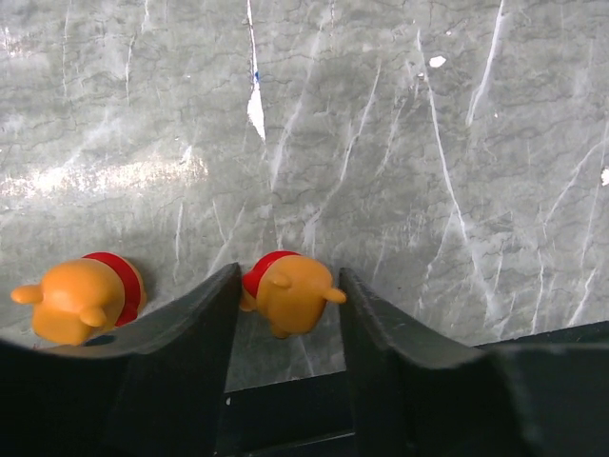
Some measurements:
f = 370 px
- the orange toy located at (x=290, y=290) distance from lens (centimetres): 11.5
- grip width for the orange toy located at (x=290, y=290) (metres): 0.026
